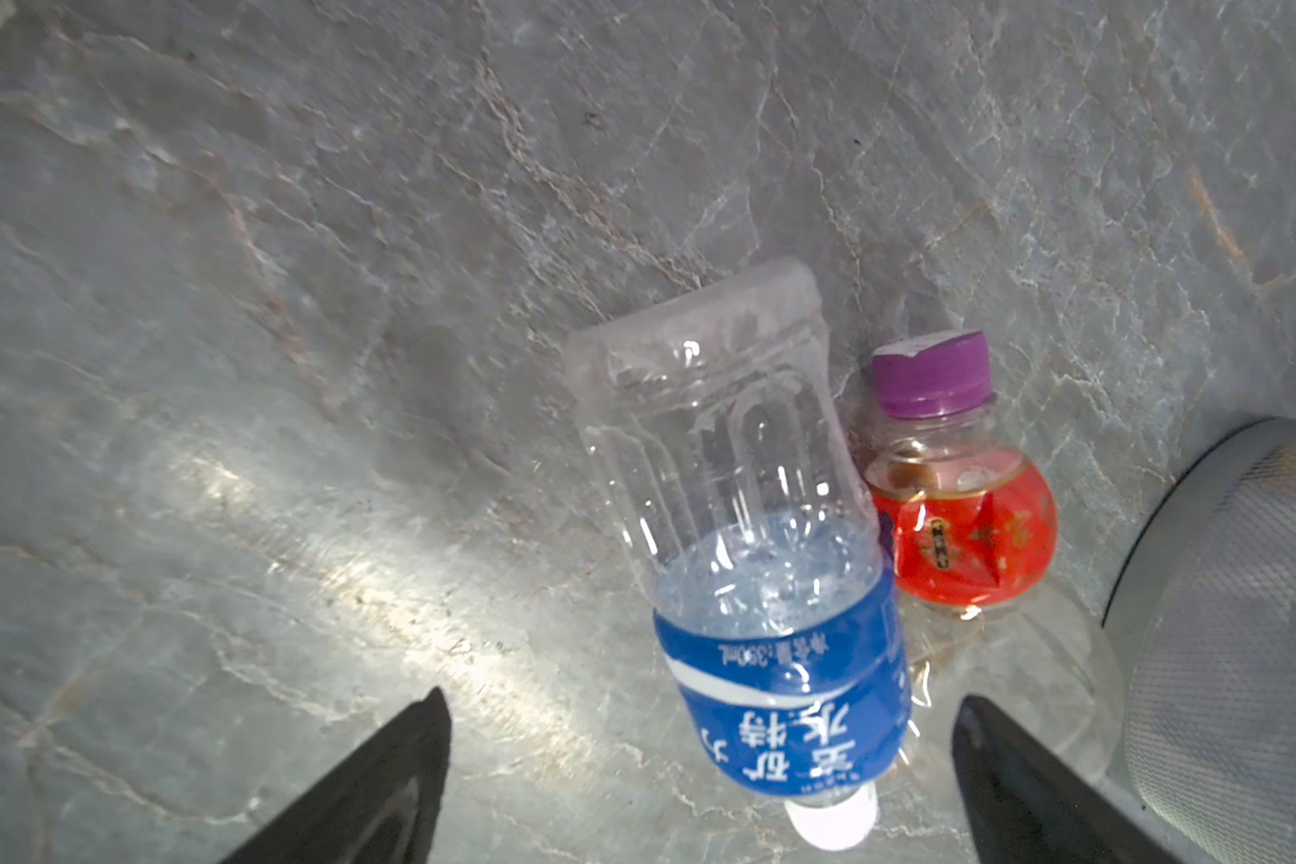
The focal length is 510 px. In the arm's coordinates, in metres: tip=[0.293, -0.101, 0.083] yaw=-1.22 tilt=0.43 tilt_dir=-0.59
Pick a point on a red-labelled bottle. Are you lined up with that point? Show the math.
Red-labelled bottle: at (959, 489)
Spot straight below the gripper: (601, 565)
Offset right in the image ~ 0.094 m
Offset up in the image ~ 0.026 m
Image right, in the arm's axes = (cos(yaw), sin(yaw)) = (cos(-1.22), sin(-1.22)) = (0.344, -0.939)
Image up, in the arm's axes = (-sin(yaw), cos(yaw)) = (0.939, 0.344)
Move = offset right * image right + offset up * image up = 0.094 * (0.344, -0.939) + 0.026 * (0.939, 0.344) = (0.057, -0.079) m
Target = tip + move = (0.293, -0.101) + (0.057, -0.079) = (0.350, -0.180) m
Length of the move = sqrt(0.057**2 + (-0.079)**2) = 0.097 m
Lined up (within 0.02 m)? 0.097 >= 0.02, so no
